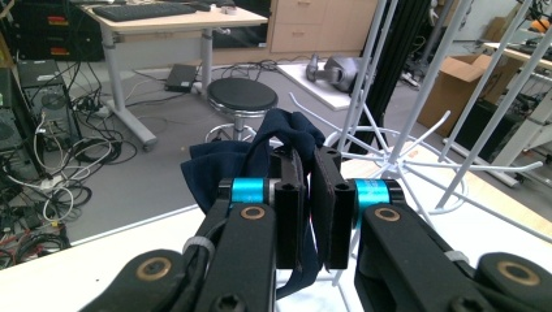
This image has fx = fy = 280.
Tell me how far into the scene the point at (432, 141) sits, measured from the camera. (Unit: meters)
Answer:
2.087 m.
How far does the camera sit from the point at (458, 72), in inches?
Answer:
77.0 in.
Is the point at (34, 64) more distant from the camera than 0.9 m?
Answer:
Yep.
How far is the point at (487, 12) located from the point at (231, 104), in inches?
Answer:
165.3 in.
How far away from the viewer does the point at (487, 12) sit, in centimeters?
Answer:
363.4 cm.
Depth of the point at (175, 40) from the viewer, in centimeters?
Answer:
165.7 cm.
